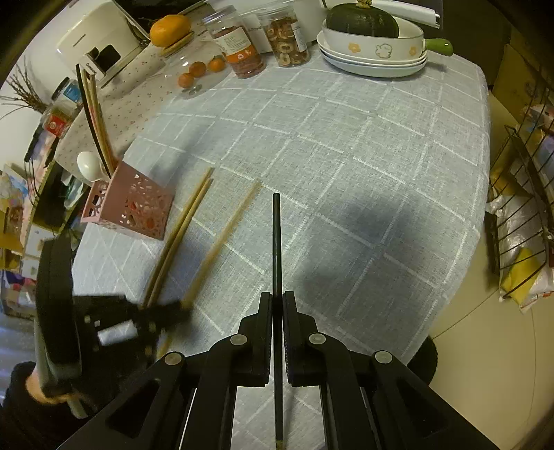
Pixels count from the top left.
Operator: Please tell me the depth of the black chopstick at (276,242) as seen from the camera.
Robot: Close to 13.3cm.
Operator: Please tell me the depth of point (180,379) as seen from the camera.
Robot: Close to 5.7cm.
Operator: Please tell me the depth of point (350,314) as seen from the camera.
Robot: Close to 16.0cm.
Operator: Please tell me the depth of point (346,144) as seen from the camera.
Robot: Close to 19.9cm.
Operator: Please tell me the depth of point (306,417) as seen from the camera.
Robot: Close to 14.4cm.
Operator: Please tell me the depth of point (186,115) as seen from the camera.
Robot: Close to 31.5cm.
